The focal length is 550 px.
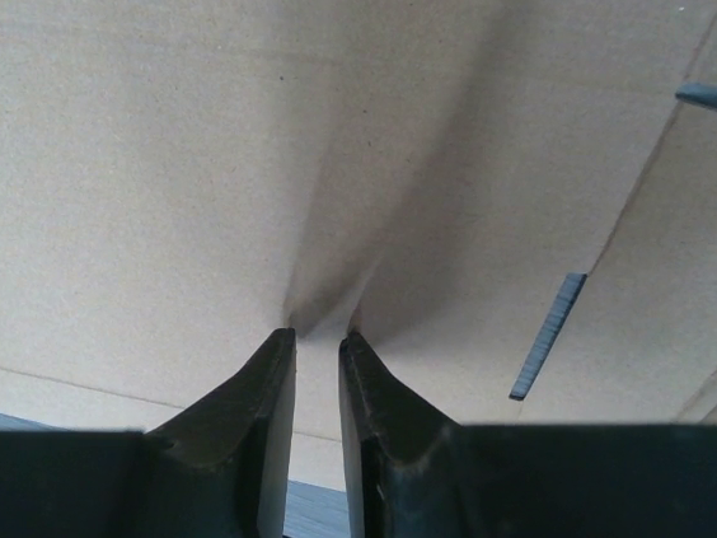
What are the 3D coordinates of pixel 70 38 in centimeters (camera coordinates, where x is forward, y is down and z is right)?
(10.1, -4.4, -5.5)

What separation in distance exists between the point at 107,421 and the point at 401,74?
183mm

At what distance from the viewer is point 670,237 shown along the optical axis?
0.359ft

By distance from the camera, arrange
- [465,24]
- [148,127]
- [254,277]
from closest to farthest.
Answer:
[465,24], [148,127], [254,277]

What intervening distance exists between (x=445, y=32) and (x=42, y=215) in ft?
0.36

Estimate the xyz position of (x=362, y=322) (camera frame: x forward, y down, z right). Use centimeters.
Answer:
(14.2, 1.4, 0.1)

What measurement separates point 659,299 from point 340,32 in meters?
0.09

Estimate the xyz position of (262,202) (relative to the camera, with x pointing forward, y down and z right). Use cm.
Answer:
(12.1, -1.5, -2.1)

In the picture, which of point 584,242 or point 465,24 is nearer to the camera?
point 465,24

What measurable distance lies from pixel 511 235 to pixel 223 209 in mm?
63

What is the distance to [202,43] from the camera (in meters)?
0.10

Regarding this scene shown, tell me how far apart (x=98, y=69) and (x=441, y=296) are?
0.09m

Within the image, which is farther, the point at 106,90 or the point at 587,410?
the point at 587,410

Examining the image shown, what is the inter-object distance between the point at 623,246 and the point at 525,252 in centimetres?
1.9

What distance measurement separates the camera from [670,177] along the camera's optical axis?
0.331 feet

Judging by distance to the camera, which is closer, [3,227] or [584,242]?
[584,242]

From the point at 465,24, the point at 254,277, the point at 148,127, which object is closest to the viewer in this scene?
the point at 465,24

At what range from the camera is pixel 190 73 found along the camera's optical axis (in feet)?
0.34

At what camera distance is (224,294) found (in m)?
0.14

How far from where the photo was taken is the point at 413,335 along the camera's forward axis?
0.14m

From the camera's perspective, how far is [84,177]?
125 millimetres

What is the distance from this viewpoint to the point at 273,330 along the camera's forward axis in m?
0.15

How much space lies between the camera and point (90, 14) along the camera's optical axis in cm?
9.7
